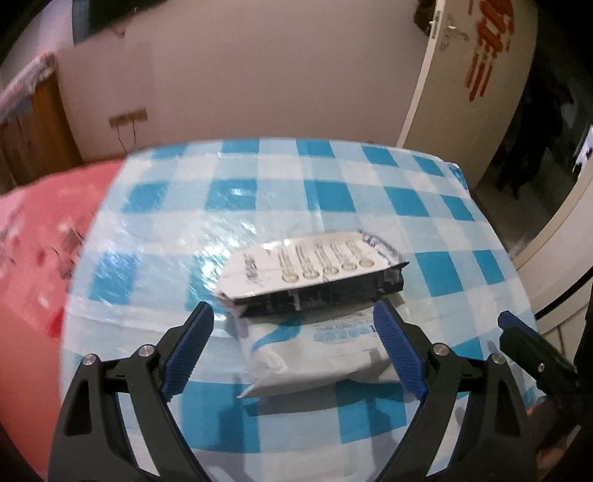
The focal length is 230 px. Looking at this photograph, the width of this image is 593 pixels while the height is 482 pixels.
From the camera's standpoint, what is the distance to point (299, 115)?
1.21 meters

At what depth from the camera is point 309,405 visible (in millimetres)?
131

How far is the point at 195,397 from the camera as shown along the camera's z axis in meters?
0.12

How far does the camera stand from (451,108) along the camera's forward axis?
0.79 metres

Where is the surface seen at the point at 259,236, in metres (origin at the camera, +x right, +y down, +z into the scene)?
(-0.032, -0.005, 0.218)

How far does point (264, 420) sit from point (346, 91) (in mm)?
1410

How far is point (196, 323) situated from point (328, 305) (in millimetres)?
90

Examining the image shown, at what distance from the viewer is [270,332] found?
0.14 metres

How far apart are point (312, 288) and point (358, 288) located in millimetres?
36

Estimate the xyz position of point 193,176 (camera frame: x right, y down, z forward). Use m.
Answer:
(-0.128, -0.084, 0.264)

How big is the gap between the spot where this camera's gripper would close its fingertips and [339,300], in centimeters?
4.0

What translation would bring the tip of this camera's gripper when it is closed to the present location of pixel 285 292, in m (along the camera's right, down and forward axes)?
(-0.005, -0.002, 0.015)

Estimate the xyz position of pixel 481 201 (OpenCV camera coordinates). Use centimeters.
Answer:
(154.4, -32.9, 137.4)

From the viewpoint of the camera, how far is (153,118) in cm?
110.8

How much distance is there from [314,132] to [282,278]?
1356mm

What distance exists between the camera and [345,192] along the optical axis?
0.28m

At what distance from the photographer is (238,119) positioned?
3.961 feet

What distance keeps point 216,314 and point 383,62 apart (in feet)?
4.61

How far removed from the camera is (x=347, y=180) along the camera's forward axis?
291mm

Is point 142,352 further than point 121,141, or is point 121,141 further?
point 121,141

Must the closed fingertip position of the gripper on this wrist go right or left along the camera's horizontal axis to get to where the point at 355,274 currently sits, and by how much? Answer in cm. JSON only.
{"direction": "right", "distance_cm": 4.3}

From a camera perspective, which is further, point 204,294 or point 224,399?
point 204,294

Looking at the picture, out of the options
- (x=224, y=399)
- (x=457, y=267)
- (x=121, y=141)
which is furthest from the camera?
(x=121, y=141)

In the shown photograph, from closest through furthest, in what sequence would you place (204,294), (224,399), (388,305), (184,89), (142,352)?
(142,352)
(388,305)
(224,399)
(204,294)
(184,89)

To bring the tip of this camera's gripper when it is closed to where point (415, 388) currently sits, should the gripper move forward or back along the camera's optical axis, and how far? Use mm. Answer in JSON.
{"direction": "back", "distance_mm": 73}

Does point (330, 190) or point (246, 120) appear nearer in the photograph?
point (330, 190)

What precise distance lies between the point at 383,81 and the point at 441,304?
1333mm
